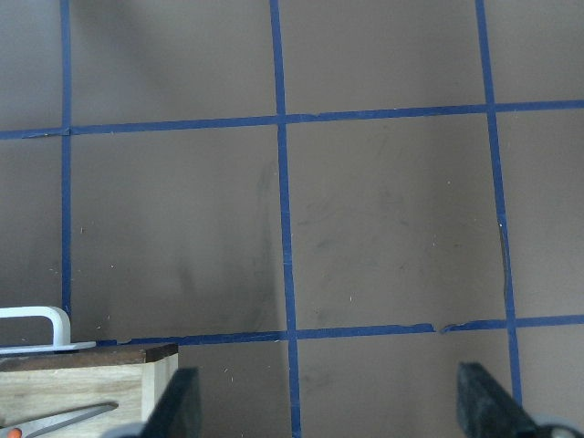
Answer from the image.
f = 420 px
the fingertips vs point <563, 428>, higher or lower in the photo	higher
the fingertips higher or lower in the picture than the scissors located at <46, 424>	higher
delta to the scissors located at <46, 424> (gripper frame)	left: 213 millimetres, down: 125 millimetres, forward: 164 millimetres
